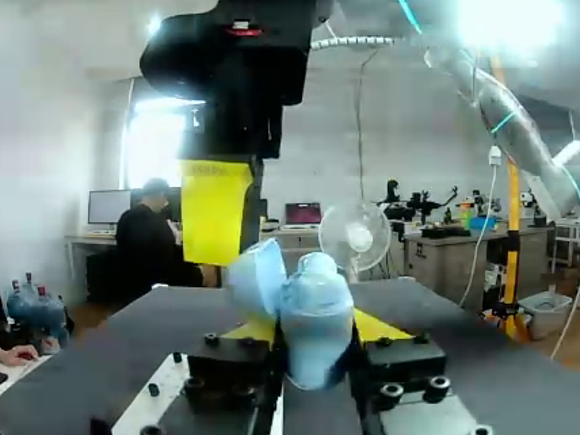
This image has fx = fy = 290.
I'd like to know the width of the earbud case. Width-wise, the earbud case comes in at 2.2 centimetres.
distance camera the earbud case From where the picture was taken, the earbud case is about 7.8 centimetres away.
